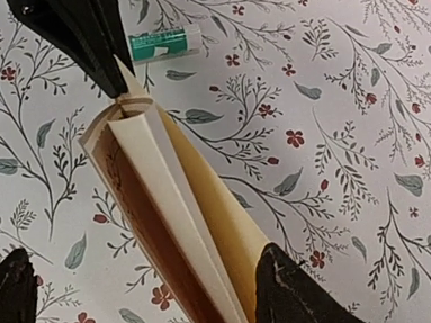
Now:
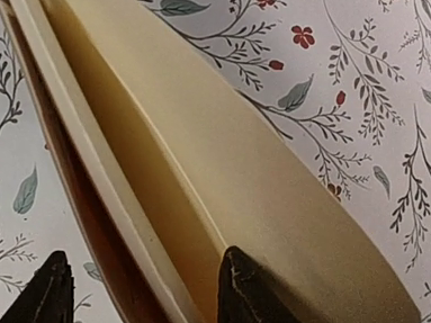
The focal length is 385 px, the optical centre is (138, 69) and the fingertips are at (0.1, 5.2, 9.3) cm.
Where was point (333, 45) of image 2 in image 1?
[319, 144]
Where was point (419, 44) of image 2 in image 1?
[392, 138]
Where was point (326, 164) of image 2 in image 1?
[312, 236]
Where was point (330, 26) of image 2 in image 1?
[317, 129]
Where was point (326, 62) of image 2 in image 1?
[313, 157]
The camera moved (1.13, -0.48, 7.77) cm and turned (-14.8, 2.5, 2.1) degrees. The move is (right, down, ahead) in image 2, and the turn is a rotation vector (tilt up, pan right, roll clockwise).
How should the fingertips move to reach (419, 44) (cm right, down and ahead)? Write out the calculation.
Match in image 1: (392, 138)
Lens distortion: too large to triangulate
Depth by eye ≈ 23.3 cm
Right of the camera ≈ 20.9 cm
Down from the camera ≈ -1.9 cm
Offset = (right, down, depth) - fingertips = (20.9, -1.9, 23.3) - (0.1, 5.2, 9.3) = (20.8, -7.1, 14.0) cm
Between the fingers? no
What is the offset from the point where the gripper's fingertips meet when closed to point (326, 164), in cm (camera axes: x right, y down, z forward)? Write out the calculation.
Match in image 1: (312, 236)
Lens distortion: too large to triangulate
Depth by eye ≈ 21.4 cm
Right of the camera ≈ 11.7 cm
Down from the camera ≈ 5.9 cm
Offset = (right, down, depth) - fingertips = (11.7, 5.9, 21.4) - (0.1, 5.2, 9.3) = (11.6, 0.7, 12.1) cm
Between the fingers? no
